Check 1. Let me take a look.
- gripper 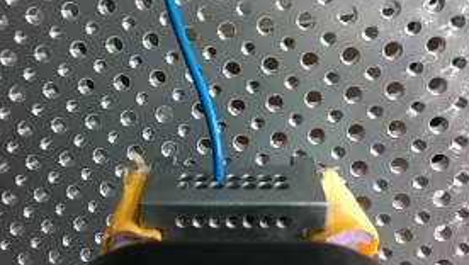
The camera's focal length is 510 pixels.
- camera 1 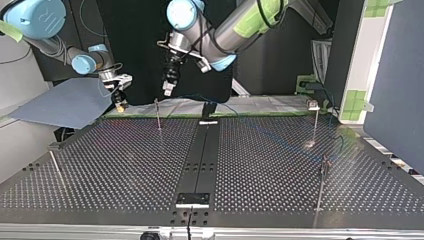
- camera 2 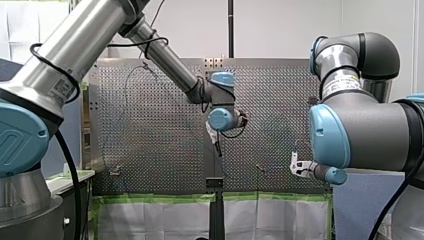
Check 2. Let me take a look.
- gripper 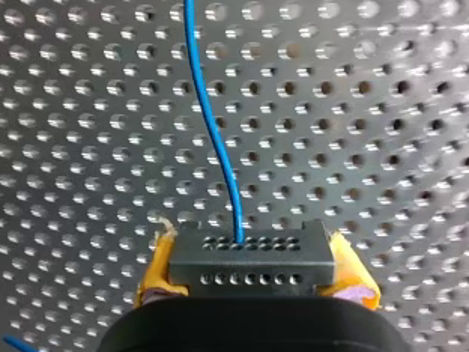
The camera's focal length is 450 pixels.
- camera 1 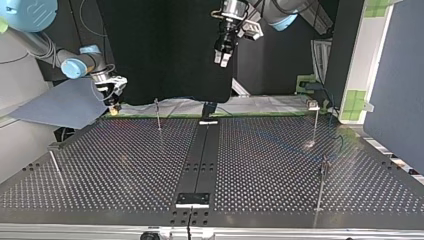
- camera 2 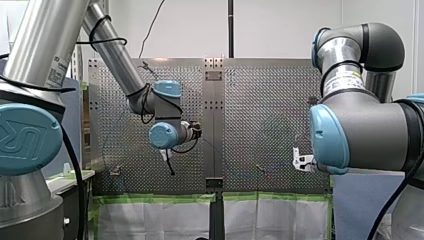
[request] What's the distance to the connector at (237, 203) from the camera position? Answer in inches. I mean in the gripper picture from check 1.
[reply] 4.2 inches
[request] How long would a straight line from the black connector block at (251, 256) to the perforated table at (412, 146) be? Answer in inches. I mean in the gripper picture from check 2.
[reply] 6.8 inches
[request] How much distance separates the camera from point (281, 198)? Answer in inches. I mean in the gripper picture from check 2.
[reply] 10.6 inches
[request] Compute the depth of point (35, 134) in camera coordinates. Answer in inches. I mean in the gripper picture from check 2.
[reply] 11.3 inches
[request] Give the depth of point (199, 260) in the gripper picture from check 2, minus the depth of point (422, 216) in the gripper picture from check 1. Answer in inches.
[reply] -6.8 inches
